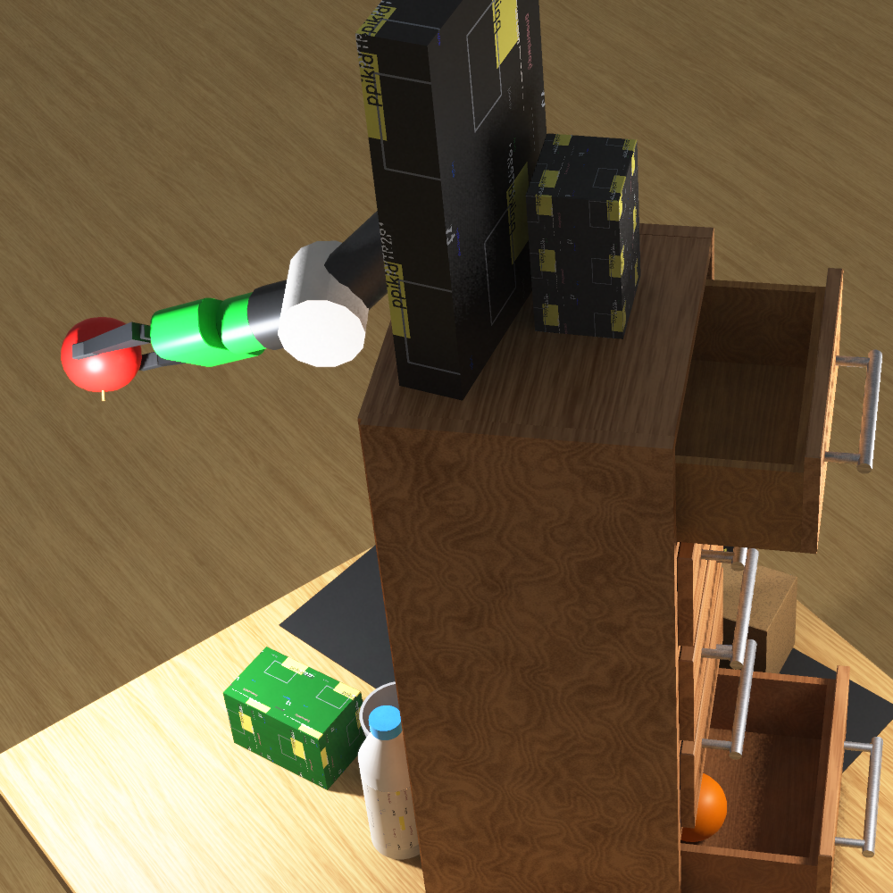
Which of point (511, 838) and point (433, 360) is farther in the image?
point (511, 838)

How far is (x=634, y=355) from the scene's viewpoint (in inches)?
66.44

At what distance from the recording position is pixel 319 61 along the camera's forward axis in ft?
14.758

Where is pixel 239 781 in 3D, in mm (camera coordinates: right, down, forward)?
(-202, 328, 2191)

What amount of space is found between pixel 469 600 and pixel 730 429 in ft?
0.822

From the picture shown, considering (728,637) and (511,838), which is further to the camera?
(728,637)

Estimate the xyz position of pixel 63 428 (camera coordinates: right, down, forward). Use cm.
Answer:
(-64.0, -3.1, 374.3)

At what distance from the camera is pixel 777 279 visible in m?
3.881

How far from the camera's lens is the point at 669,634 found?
1745 mm

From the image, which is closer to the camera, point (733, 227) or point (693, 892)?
point (693, 892)

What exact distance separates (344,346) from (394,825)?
446 millimetres

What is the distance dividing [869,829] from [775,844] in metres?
0.100

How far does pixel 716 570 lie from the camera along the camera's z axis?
6.411ft

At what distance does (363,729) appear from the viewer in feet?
6.985

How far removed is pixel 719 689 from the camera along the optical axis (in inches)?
83.80

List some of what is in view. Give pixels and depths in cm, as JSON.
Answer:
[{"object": "box", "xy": [453, 175], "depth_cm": 154.6}]

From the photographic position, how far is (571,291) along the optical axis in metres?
1.681

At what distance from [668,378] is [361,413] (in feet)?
0.755
